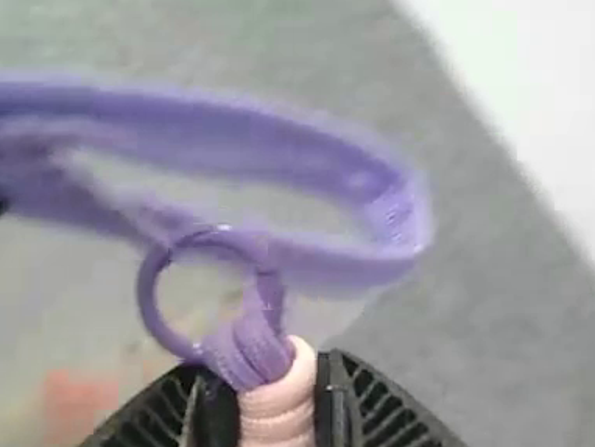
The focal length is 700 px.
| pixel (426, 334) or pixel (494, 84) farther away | pixel (494, 84) |
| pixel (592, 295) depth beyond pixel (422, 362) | 0.060 metres |
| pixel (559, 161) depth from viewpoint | 0.492 metres |
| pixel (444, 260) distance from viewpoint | 0.400 metres |
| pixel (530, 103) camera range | 0.497 metres |
